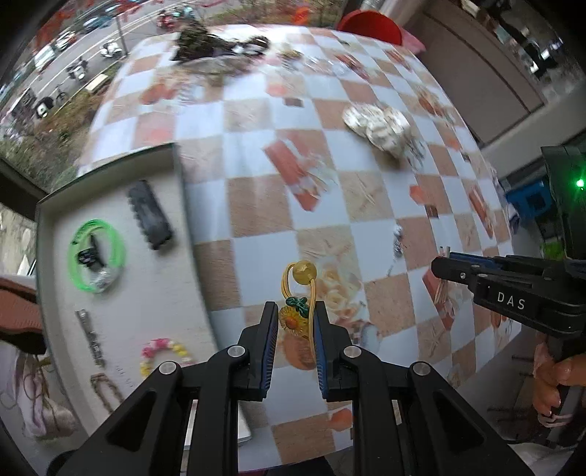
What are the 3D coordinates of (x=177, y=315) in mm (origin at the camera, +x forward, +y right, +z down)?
(185, -110, 61)

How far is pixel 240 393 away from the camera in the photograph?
6.6cm

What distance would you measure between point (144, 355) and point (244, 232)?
161mm

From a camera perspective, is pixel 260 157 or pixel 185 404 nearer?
pixel 185 404

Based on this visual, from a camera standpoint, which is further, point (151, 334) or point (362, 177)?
point (362, 177)

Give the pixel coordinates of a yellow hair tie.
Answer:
(299, 293)

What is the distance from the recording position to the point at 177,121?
0.747ft

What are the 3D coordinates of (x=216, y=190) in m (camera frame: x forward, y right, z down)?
(0.222, -0.083, -0.062)

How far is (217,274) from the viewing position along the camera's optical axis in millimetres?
206

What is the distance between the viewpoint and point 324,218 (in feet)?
0.79

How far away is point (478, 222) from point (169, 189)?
46.8 centimetres

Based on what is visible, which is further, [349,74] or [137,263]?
[349,74]

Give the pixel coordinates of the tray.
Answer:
[110, 161]

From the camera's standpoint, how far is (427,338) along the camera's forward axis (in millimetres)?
237

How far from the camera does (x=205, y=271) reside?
204mm

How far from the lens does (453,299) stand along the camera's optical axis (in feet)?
0.84

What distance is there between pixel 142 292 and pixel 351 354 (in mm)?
199

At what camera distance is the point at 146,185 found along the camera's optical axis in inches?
7.67

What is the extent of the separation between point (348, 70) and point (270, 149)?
0.871ft
